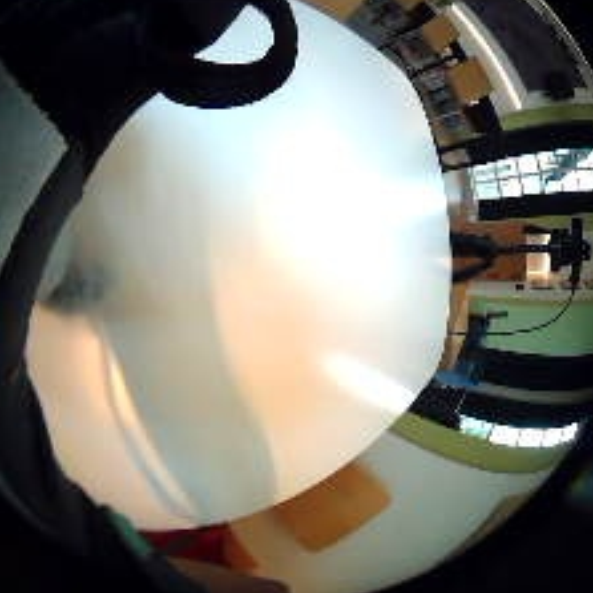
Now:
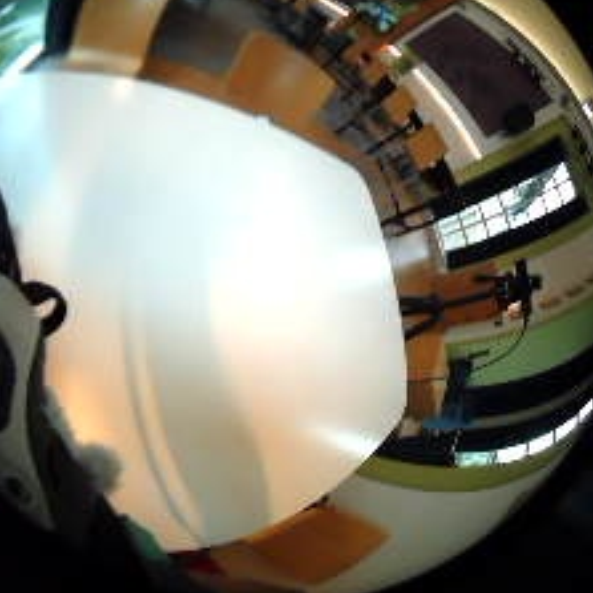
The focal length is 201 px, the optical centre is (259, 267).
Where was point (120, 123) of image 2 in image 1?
out of view
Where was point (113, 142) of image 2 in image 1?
out of view
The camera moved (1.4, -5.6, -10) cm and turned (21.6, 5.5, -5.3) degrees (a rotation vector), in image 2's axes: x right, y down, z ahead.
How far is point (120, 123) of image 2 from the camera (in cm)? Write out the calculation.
Same point in image 1: out of view, so can't triangulate
Estimated depth ≈ 21.0 cm
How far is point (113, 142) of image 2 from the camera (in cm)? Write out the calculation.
Same point in image 1: out of view, so can't triangulate
Estimated depth ≈ 20.0 cm
